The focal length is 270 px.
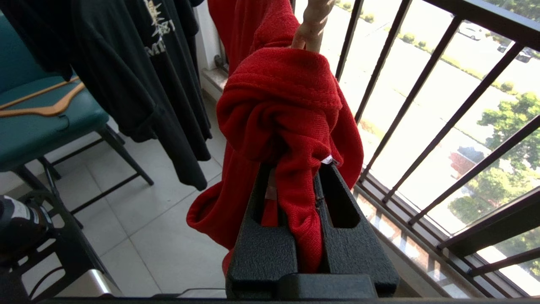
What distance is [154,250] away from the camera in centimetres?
143.2

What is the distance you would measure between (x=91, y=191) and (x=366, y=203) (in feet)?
5.141

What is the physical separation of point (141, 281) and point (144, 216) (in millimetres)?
347

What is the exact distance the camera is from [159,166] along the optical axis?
1713 mm

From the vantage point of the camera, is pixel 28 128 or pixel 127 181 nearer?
pixel 28 128

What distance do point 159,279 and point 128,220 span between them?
1.310 ft

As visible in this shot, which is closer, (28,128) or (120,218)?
(28,128)

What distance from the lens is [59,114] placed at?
1122mm

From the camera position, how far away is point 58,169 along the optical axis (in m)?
1.724

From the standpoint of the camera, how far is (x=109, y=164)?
5.657 feet

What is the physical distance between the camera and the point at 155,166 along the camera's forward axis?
5.616ft

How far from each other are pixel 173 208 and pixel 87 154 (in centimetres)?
75.5

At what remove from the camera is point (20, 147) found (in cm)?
105.7

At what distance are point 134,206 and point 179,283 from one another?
0.537m

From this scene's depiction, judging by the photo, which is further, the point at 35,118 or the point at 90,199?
the point at 90,199

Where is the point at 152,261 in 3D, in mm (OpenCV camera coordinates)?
(-616, 560, 1400)

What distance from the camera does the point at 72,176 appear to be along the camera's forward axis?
169.1 centimetres

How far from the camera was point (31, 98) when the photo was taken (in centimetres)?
121.6

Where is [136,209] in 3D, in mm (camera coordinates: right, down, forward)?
(-779, 325, 1567)

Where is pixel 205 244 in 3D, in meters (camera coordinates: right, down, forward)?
(-0.346, 0.482, 1.427)

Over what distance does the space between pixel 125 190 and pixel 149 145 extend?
328mm
